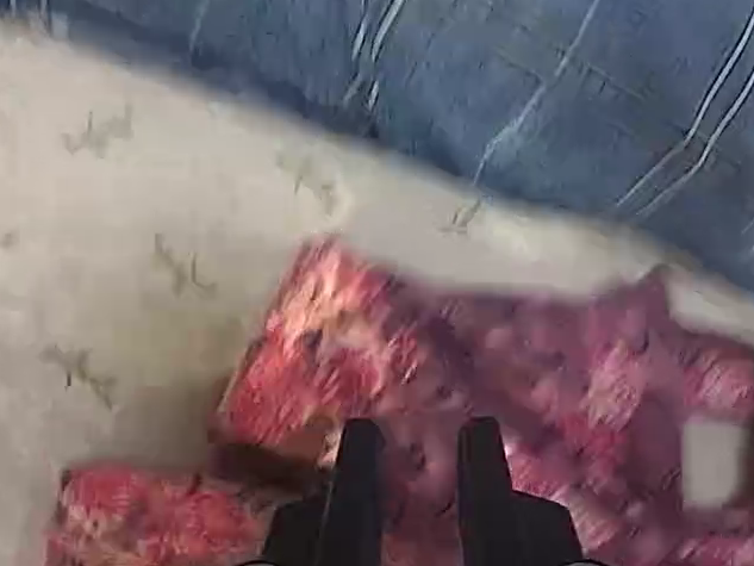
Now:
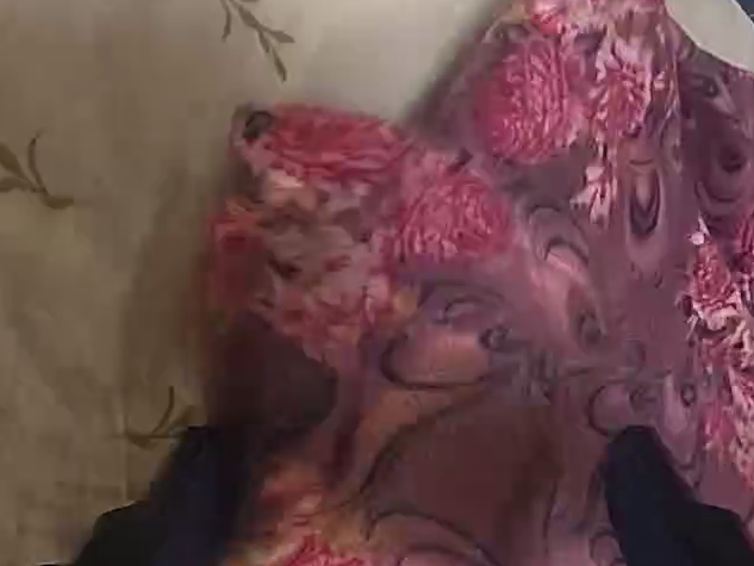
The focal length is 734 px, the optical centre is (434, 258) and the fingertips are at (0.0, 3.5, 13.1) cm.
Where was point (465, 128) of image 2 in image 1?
[226, 429]
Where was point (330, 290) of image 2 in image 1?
out of view
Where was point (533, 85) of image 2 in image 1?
[268, 385]
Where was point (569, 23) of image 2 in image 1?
[288, 331]
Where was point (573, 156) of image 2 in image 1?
[310, 432]
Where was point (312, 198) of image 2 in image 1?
[90, 525]
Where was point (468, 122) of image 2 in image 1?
[228, 424]
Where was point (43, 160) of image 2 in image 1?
out of view
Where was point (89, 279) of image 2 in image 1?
out of view
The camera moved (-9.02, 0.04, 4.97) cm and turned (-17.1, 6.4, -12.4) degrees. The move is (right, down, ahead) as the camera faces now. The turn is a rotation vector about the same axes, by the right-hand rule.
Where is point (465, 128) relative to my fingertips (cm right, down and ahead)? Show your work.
Match in image 1: (226, 429)
Lens distortion: small
With the camera's turn undone = (226, 429) rotated by (17.1, -6.4, 12.4) degrees = (129, 152)
Disparity in x = 129 - 465 = -336 px
Pixels from centre = 129 - 434 = -305 px
Depth = (focal length · move right - pixels from centre · move ahead) / disparity = (734 · (-9.02) - (-305) · 4.97) / (-336) = (-6620.68 - (-1515.85)) / (-336) = -5104.83 / (-336) = 15.2 cm
Right of the camera = (x - centre x) · depth / focal length = (465 - 434) · 15.2 / 734 = 0.6 cm
Down from the camera = (y - centre y) · depth / focal length = (128 - 258) · 15.2 / 734 = -2.7 cm
From the fingertips = (right, down, depth) - fingertips = (0.6, -2.7, 15.2) - (0.0, 3.5, 13.1) = (0.6, -6.2, 2.1) cm
Between the fingers? no
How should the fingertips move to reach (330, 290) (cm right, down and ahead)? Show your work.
Match in image 1: out of view, so can't triangulate
Estimated depth ≈ 12.0 cm
Right of the camera = (x - centre x) · depth / focal length = (330 - 434) · 12.0 / 734 = -1.7 cm
Down from the camera = (y - centre y) · depth / focal length = (290 - 258) · 12.0 / 734 = 0.5 cm
From the fingertips = (right, down, depth) - fingertips = (-1.7, 0.5, 12.0) - (0.0, 3.5, 13.1) = (-1.7, -3.0, -1.1) cm
Between the fingers? no
